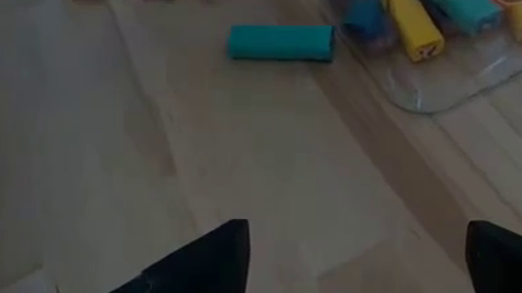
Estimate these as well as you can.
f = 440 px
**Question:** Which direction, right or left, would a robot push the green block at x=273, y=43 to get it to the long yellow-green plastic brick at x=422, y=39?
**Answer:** right

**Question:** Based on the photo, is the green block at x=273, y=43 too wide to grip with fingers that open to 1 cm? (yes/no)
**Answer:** Yes

